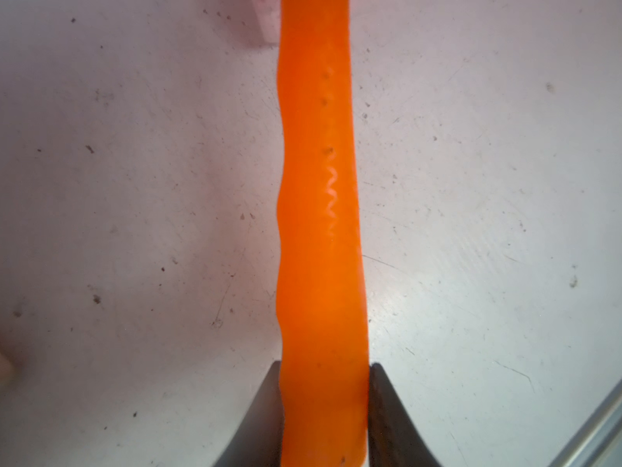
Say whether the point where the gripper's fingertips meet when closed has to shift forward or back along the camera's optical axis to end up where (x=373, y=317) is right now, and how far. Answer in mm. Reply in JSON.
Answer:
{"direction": "forward", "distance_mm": 50}

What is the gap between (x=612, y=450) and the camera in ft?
0.56

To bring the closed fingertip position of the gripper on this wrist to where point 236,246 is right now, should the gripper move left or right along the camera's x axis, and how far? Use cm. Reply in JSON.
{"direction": "left", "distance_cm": 4.2}

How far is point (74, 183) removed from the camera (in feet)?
0.41

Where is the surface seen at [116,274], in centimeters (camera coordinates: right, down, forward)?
(-9.1, 1.8, 12.7)

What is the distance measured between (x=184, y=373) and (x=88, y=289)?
2.26 inches

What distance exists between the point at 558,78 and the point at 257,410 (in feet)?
0.80

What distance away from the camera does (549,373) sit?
16.4 cm

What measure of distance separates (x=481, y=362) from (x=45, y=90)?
0.863ft

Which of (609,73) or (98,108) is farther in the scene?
(609,73)

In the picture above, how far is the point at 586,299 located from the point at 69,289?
0.30 m

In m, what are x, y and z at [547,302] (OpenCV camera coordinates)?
(0.154, 0.042, 0.164)

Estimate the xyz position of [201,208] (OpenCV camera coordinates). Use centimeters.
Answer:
(-5.4, -1.2, 13.2)

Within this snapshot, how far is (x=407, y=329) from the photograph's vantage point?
149 mm

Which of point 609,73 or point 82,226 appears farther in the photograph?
point 609,73

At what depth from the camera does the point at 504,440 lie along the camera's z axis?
0.522 feet

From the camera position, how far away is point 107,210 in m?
0.13

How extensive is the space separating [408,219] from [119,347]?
0.521 feet

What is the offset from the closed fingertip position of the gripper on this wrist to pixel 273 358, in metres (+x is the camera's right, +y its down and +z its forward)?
(-0.024, 0.012, 0.042)

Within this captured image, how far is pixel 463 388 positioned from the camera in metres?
0.15

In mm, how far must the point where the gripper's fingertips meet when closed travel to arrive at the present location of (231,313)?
60

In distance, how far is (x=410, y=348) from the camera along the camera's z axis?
15.0cm

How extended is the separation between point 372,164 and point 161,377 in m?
0.15

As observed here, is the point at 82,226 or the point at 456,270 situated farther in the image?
the point at 456,270

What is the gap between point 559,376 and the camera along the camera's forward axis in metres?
0.17
